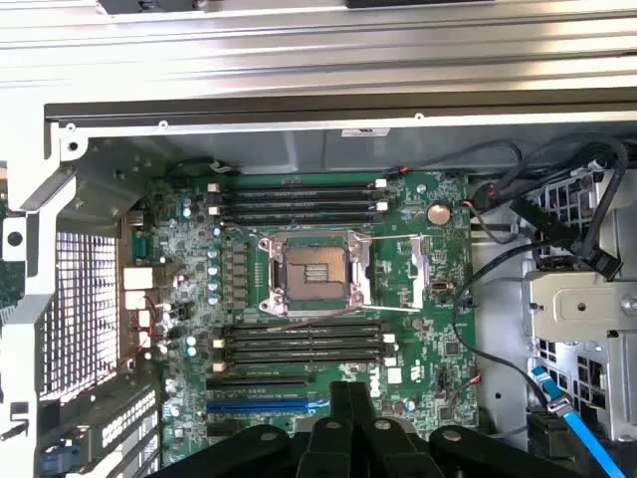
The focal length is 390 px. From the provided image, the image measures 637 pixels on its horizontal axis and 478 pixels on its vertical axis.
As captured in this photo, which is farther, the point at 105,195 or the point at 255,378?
the point at 255,378

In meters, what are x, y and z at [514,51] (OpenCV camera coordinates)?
(0.189, -0.185, 0.373)

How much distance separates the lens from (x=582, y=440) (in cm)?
24.6

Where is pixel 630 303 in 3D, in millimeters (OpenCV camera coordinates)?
(219, 42, 271)

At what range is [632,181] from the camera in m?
0.274

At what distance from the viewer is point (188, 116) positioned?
210 mm

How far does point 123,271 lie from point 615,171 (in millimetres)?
376

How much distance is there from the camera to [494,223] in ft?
1.240

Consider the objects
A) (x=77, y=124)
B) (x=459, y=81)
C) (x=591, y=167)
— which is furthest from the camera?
(x=459, y=81)

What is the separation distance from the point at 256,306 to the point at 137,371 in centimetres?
11.8

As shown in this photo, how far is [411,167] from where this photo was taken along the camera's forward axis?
35.1 centimetres

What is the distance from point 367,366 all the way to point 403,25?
32.6cm

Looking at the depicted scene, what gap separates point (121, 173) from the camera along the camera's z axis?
27.7 centimetres

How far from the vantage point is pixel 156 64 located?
1.258ft

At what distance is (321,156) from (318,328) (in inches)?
5.95

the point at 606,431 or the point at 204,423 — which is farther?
the point at 204,423

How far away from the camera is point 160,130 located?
21.0cm
